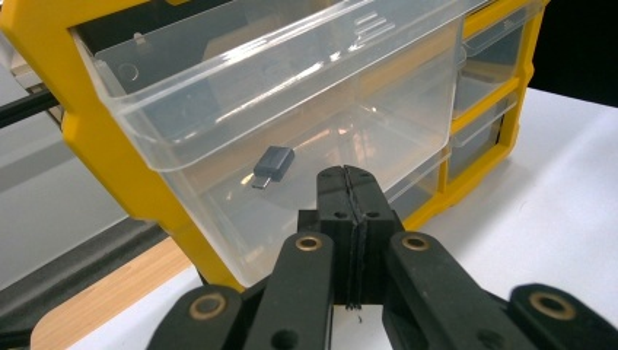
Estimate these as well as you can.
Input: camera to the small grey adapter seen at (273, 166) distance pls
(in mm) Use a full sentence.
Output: From the viewpoint of this photo, the small grey adapter seen at (273, 166) is 145 mm away.
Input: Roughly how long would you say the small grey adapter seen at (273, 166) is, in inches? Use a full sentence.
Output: Based on the photo, the length of the small grey adapter seen at (273, 166) is estimated at 0.9 in.
